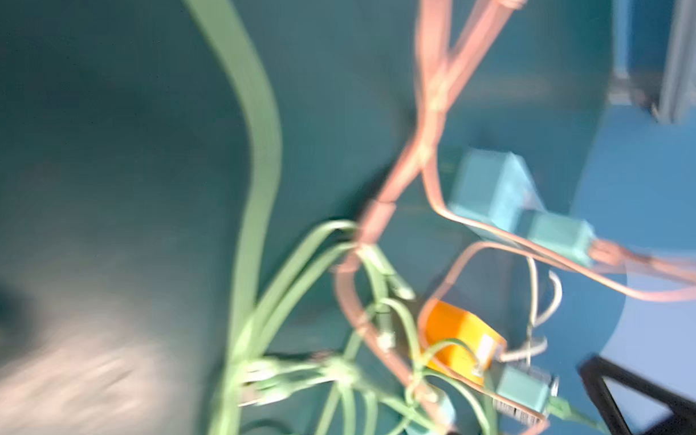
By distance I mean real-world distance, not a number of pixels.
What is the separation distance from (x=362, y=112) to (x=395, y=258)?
0.333 feet

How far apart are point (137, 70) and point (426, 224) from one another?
222mm

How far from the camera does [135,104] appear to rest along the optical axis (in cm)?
10.7

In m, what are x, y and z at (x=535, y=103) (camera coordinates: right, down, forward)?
(0.179, -0.105, 0.426)

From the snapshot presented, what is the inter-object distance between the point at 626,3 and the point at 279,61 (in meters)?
0.636

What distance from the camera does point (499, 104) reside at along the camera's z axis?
347mm

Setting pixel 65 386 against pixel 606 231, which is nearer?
pixel 65 386

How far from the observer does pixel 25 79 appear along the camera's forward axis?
0.273ft

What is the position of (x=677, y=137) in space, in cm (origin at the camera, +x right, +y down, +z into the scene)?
(48.1, -11.3, 68.8)

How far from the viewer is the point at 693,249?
2.154ft

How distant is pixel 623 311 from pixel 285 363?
662 mm

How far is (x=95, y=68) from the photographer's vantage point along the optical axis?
96 mm

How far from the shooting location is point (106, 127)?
3.99 inches

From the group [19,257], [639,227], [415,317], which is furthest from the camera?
[639,227]

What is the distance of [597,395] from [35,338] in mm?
363

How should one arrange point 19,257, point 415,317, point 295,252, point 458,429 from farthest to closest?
point 458,429 → point 415,317 → point 295,252 → point 19,257

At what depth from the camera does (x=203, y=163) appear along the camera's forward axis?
0.131 meters

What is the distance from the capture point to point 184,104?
12.0cm

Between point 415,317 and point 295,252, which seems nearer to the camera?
point 295,252

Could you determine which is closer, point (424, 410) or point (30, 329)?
point (30, 329)

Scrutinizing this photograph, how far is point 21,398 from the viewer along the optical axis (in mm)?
95

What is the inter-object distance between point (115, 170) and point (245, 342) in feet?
0.302

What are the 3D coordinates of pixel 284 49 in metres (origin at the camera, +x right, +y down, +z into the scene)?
(-0.026, -0.062, 0.150)
